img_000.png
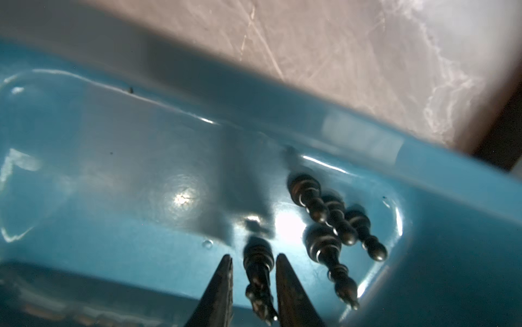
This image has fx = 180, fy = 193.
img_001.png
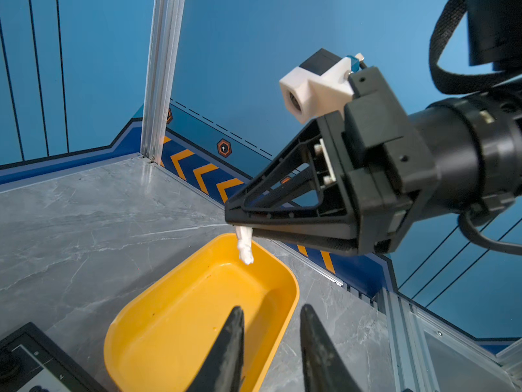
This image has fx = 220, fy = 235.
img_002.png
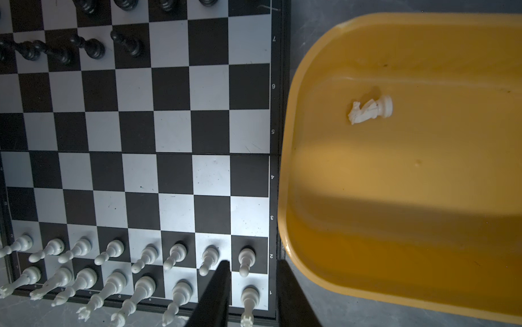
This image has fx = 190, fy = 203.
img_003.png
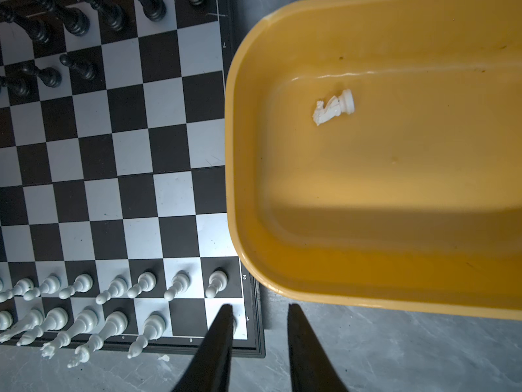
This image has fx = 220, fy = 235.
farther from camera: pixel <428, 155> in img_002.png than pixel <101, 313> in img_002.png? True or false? False
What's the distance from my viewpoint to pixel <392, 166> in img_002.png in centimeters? 18.0
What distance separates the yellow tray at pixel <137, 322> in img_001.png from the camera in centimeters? 27.6
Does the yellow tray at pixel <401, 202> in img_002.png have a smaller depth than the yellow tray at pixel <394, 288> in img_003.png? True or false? False
